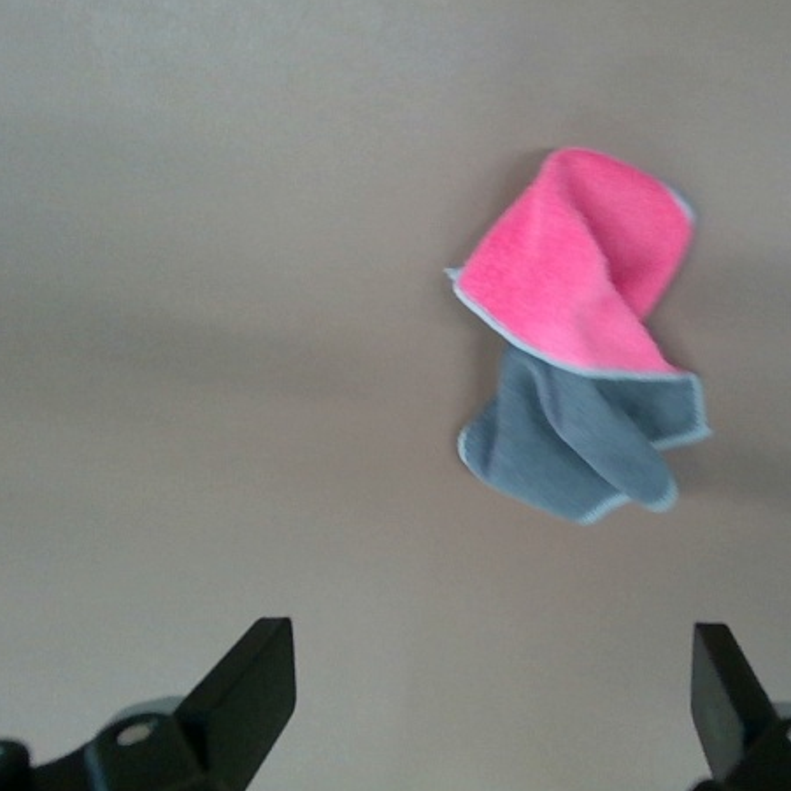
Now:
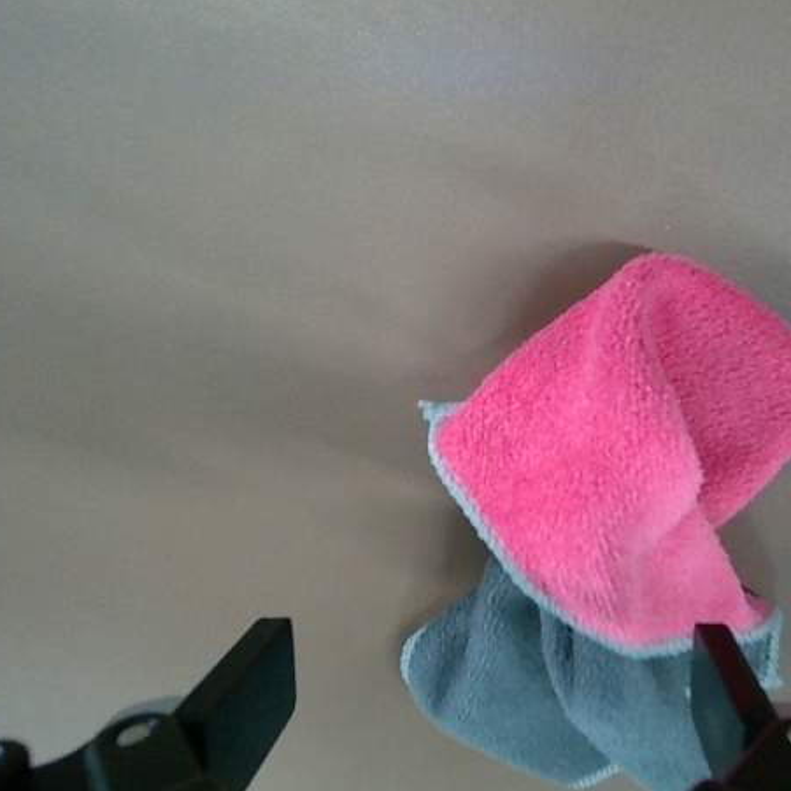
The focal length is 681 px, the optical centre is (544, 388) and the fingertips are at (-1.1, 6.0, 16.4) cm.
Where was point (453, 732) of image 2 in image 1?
[499, 485]
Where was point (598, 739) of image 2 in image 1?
[580, 442]
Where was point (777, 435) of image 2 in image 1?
[664, 250]
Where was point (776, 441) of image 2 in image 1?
[663, 254]
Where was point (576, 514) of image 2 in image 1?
[542, 295]
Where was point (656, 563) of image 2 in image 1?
[593, 323]
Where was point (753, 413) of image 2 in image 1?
[645, 237]
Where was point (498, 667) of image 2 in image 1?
[518, 427]
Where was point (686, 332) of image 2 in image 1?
[593, 191]
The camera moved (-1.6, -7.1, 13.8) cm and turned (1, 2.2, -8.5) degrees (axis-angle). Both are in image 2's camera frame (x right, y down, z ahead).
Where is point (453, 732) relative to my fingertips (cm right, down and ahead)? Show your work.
Same point in image 1: (499, 485)
Lens distortion: small
Corrected for the turn = (499, 485) rotated by (-1, -2.2, 8.5) degrees = (458, 488)
Parallax in y = 488 − 732 = -244 px
Pixels from centre = 488 − 388 = 100 px
Depth = (focal length × move down − pixels from centre × move ahead) / parallax = (681 × (-7.1) − 100 × 13.8) / (-244) = (-4835.1 − 1380) / (-244) = -6215.1 / (-244) = 25.5 cm
Right of the camera ≈ -3.5 cm
Down from the camera ≈ 13.0 cm
From the fingertips = (right, down, depth) − fingertips = (-3.5, 13.0, 25.5) − (-1.1, 6.0, 16.4) = (-2.4, 7.0, 9.1) cm
Between the fingers? no
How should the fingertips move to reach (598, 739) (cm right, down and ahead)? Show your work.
Same point in image 1: (580, 442)
Lens distortion: small
Corrected for the turn = (580, 442) rotated by (-1, -2.2, 8.5) degrees = (545, 457)
Parallax in y = 457 − 739 = -282 px
Pixels from centre = 457 − 388 = 69 px
Depth = (focal length × move down − pixels from centre × move ahead) / parallax = (681 × (-7.1) − 69 × 13.8) / (-282) = (-4835.1 − 952.2) / (-282) = -5787.3 / (-282) = 20.5 cm
Right of the camera = (x − centre x) × depth / focal length = (598 − 544) × 20.5 / 681 = 1.6 cm
Down from the camera = (y − centre y) × depth / focal length = (739 − 388) × 20.5 / 681 = 10.6 cm
From the fingertips = (right, down, depth) − fingertips = (1.6, 10.6, 20.5) − (-1.1, 6.0, 16.4) = (2.7, 4.6, 4.1) cm
Between the fingers? no
